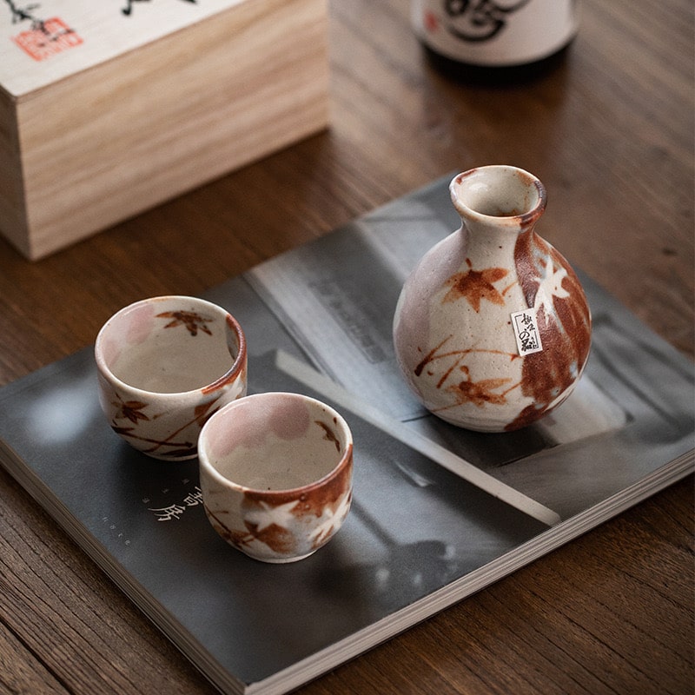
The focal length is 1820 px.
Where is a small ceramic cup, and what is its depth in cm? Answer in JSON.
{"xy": [277, 474], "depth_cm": 74.4}
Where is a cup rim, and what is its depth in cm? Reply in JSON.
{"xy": [170, 393], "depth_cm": 75.1}
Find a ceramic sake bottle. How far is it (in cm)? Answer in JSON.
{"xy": [493, 309], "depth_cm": 73.3}
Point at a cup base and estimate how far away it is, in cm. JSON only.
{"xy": [281, 559], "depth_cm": 72.2}
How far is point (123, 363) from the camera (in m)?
0.78
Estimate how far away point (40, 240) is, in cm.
90.6
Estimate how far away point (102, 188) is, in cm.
91.3
